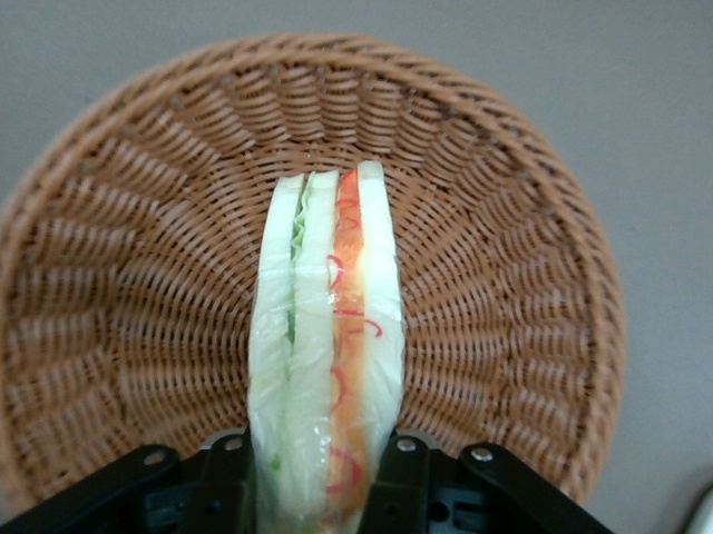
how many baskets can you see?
just one
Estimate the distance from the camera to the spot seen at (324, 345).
13.4 centimetres.
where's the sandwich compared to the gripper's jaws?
the sandwich is between the two black gripper jaws, over the wicker basket.
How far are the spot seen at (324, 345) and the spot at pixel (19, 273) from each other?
14.7 centimetres.
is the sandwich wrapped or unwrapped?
it's wrapped in clear plastic.
